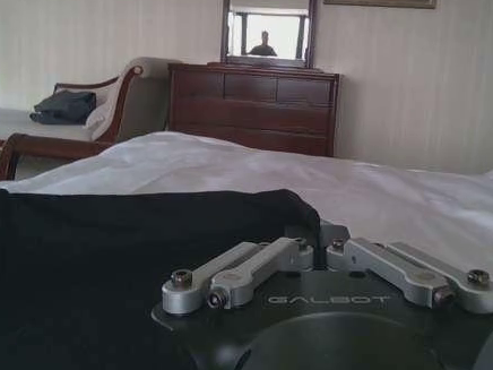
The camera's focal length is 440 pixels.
object length the dark fabric at column 65, row 108	0.42m
the headboard at column 258, row 108 depth (from camera)	2.97m
